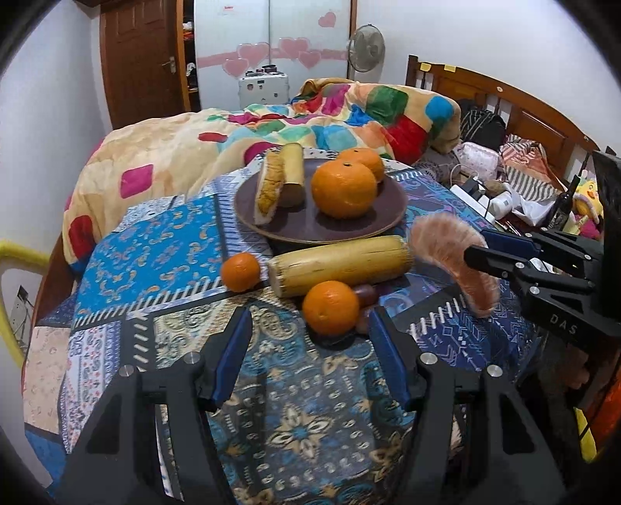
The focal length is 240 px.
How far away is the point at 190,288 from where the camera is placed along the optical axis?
188mm

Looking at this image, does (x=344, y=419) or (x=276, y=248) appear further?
(x=276, y=248)

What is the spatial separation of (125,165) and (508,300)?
29.40 inches

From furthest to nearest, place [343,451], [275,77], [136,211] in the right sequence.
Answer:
[275,77], [136,211], [343,451]

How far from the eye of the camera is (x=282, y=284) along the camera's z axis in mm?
164

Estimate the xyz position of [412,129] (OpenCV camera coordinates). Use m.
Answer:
(0.288, -0.344, 0.576)

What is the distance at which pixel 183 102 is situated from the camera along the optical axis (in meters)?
1.41

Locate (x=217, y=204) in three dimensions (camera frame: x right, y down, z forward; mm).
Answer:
(-119, -58, 281)

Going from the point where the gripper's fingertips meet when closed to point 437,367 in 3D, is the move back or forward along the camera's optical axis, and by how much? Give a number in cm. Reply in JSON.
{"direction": "back", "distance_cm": 6.3}

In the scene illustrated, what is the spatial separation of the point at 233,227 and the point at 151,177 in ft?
1.13

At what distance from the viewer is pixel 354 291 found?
167 millimetres

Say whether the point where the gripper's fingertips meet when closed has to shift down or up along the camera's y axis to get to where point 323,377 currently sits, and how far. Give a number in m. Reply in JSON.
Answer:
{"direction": "down", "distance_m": 0.044}

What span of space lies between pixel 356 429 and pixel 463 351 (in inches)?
3.67

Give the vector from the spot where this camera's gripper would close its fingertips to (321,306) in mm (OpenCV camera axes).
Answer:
(6, -1, 12)

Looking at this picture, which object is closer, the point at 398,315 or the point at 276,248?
the point at 398,315

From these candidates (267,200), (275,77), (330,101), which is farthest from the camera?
(275,77)

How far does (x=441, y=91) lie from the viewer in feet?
3.62

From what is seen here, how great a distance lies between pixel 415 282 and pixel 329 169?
13.0 cm

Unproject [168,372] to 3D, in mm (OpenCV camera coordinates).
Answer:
(-50, 42, 64)

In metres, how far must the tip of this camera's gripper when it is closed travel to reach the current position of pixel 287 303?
0.05

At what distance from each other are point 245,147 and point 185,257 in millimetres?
314

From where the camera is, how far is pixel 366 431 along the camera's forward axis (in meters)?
0.11

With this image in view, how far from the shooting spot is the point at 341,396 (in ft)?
0.41

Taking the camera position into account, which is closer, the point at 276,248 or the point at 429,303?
the point at 429,303

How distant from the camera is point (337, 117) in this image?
2.568ft

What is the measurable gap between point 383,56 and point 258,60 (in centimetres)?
100.8

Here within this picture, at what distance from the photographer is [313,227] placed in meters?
0.23
